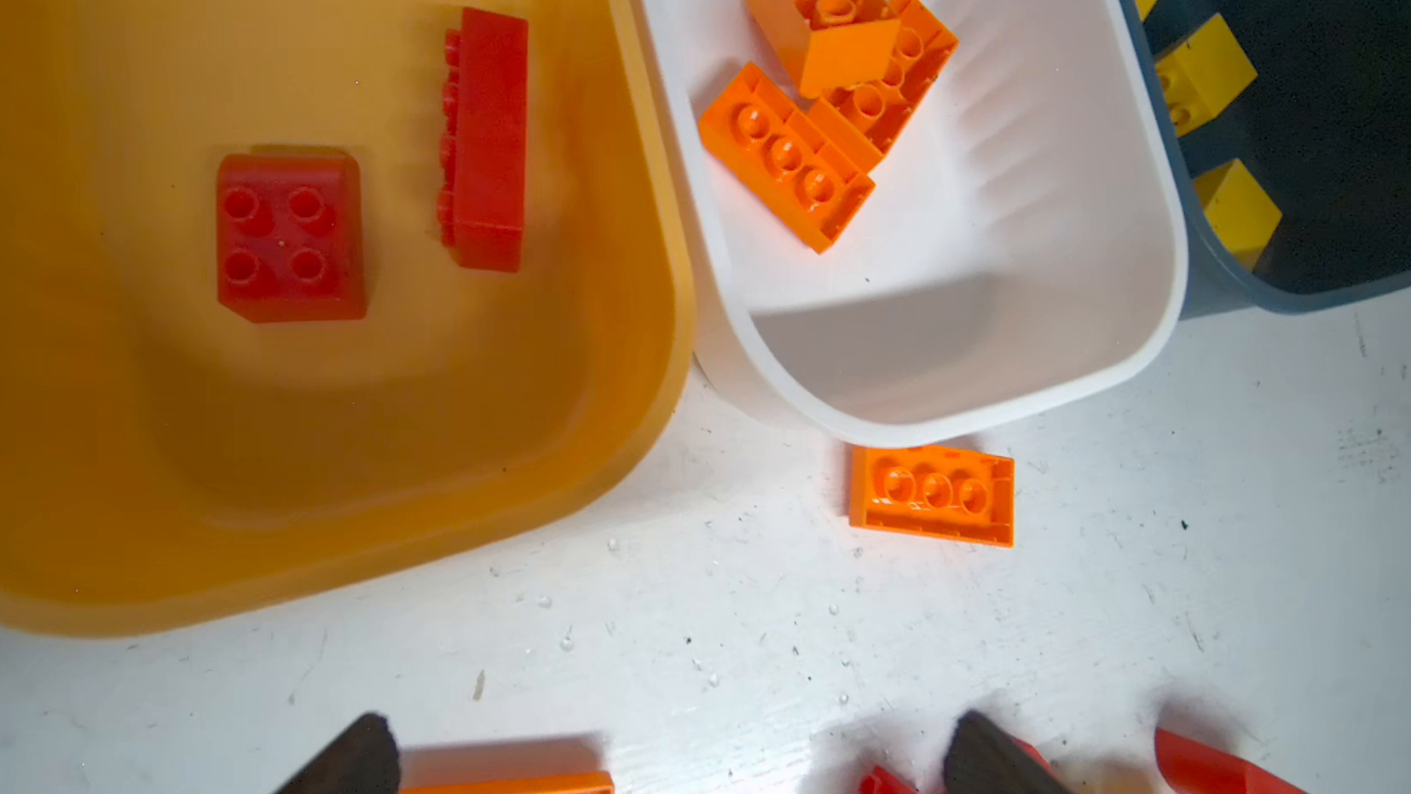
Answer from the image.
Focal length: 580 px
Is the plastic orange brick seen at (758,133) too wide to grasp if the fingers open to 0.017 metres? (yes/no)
Yes

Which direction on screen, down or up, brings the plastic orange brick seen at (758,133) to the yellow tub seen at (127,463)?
Down

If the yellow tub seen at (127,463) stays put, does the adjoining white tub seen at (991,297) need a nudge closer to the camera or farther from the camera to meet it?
Closer

